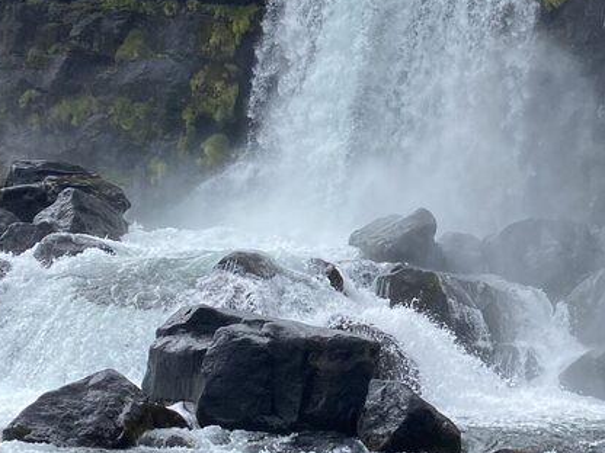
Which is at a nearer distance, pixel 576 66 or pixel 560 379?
pixel 560 379

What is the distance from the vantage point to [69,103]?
2132 inches

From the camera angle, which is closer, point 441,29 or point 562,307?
point 562,307

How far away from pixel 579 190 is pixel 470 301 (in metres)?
11.2

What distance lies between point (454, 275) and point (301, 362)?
11.6 m

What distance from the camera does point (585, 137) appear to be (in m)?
41.9

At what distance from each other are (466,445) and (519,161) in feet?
71.5

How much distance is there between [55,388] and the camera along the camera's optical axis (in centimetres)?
2503

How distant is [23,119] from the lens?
179ft

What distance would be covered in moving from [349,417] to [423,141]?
23.6 m

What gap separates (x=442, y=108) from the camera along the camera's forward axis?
45.6m

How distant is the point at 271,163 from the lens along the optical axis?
4920 cm

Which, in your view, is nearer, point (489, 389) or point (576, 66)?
point (489, 389)

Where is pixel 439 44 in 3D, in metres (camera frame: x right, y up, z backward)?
(4.93, 6.56, -46.13)

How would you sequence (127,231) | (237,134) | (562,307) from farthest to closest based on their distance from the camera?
(237,134) > (127,231) > (562,307)

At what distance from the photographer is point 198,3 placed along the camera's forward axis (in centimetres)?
5365

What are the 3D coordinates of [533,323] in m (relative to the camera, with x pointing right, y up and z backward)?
(6.01, -2.53, -33.49)

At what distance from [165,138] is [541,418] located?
29124 mm

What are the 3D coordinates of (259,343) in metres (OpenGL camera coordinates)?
(-0.76, -2.12, -23.68)

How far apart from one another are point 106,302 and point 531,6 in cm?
2133

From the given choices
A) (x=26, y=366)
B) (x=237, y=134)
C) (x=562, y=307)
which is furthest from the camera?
(x=237, y=134)

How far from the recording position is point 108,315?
2912 cm

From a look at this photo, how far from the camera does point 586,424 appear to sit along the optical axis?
84.6ft
